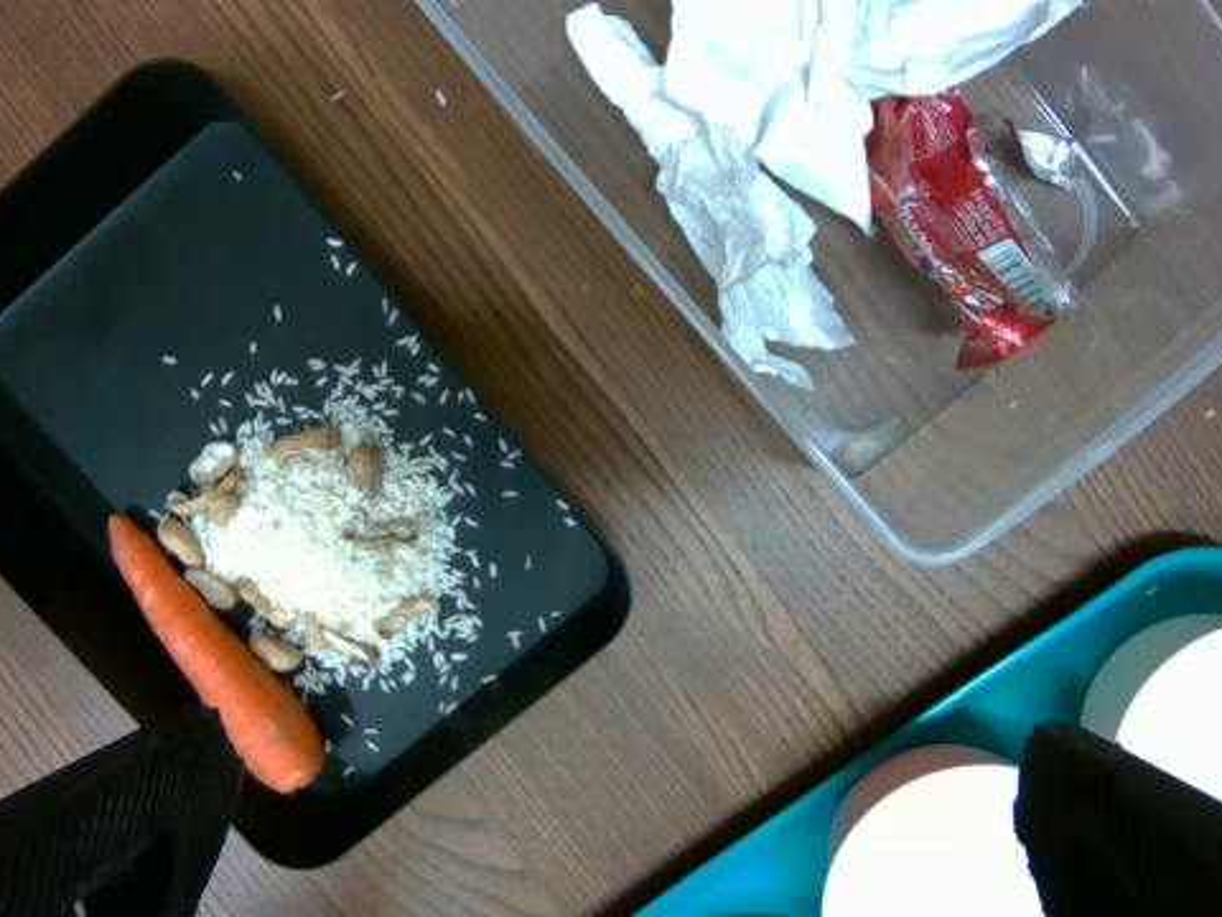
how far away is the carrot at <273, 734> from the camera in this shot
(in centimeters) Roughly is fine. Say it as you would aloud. thirty-three centimetres
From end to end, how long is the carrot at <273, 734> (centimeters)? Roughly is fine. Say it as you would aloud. thirteen centimetres
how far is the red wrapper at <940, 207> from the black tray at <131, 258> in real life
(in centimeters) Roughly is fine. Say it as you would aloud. thirty-two centimetres
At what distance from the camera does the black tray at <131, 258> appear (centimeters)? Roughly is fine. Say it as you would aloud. thirty-three centimetres
